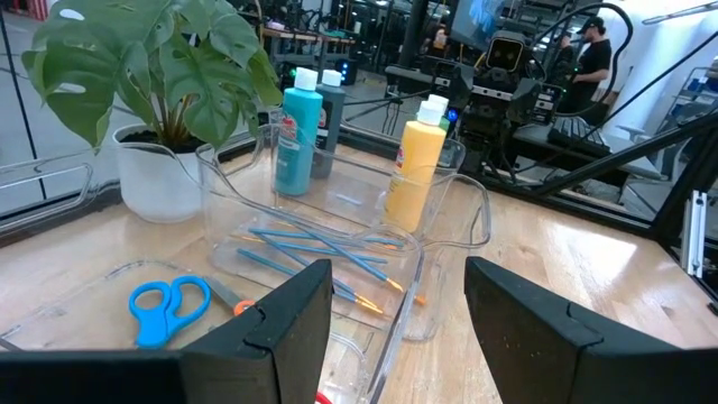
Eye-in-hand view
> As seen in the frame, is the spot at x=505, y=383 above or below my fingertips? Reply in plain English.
In the frame, the spot at x=505, y=383 is below the fingertips.
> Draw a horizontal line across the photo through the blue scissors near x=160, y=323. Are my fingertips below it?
No.
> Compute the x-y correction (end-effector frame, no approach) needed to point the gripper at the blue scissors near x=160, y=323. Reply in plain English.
I'd say 15.3 cm left and 11.1 cm down.
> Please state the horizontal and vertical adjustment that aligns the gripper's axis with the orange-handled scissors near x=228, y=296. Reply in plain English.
The gripper should go 12.3 cm left and 12.1 cm down.
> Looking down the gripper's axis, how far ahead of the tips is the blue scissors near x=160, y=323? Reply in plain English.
Still 11.4 cm.
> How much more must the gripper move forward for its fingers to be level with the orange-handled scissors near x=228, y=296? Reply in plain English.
Around 16.3 cm forward.
